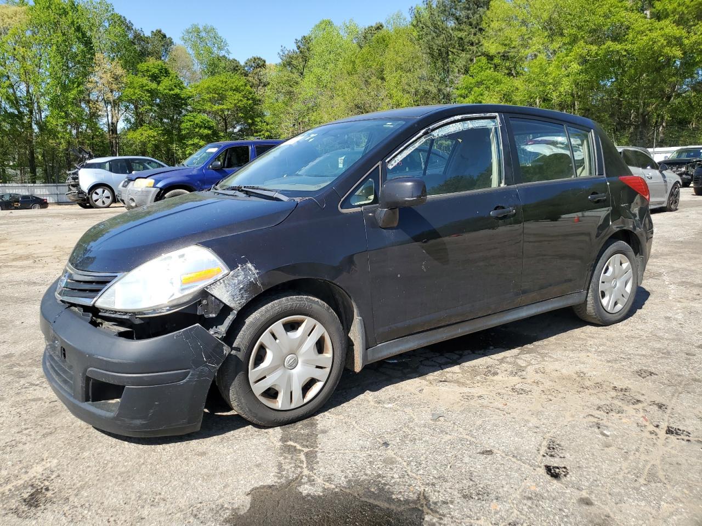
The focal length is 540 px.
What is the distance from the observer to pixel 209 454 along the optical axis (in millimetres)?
2750

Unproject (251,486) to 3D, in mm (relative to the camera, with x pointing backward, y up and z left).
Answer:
(-2477, -1025, 456)

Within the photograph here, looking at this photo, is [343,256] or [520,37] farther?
[520,37]

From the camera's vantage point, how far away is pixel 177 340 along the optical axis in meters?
2.56

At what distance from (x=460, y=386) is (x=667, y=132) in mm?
35439

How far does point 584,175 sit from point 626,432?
7.44 ft

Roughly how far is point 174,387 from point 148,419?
0.20 meters

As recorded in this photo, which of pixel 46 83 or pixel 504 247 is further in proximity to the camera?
pixel 46 83

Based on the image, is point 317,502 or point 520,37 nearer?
point 317,502

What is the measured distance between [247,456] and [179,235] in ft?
3.87

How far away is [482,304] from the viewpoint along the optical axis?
146 inches

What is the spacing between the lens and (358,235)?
3121 mm

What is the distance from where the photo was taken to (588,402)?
3285mm

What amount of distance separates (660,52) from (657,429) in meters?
35.4

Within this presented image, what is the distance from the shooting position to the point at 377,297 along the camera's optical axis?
126 inches

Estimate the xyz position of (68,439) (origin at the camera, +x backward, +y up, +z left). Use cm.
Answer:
(-291, -95, 152)

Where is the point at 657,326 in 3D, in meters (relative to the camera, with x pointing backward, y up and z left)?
(-4.74, -0.55, -2.68)

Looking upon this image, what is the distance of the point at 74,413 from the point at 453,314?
228 cm

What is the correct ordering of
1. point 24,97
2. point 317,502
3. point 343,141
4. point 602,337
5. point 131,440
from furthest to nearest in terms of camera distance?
point 24,97 > point 602,337 > point 343,141 > point 131,440 > point 317,502

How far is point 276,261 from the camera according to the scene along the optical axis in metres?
2.83

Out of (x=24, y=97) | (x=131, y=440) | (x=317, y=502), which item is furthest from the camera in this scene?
(x=24, y=97)

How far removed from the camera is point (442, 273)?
3445 mm

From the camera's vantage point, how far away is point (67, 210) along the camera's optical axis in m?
18.6
